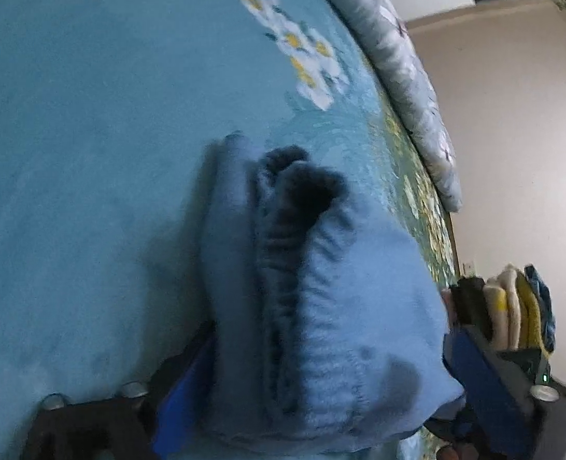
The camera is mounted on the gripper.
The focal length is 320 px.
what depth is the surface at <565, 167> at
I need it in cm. 168.8 centimeters.
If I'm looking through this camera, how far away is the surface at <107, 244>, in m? Roughly 0.100 meters.
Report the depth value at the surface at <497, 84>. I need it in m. It's 2.176 meters away.
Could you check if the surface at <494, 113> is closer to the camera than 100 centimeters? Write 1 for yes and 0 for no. 0
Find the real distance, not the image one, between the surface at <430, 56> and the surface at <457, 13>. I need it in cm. The distance is about 71.8 centimeters.
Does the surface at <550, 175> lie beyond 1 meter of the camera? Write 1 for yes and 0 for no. 1
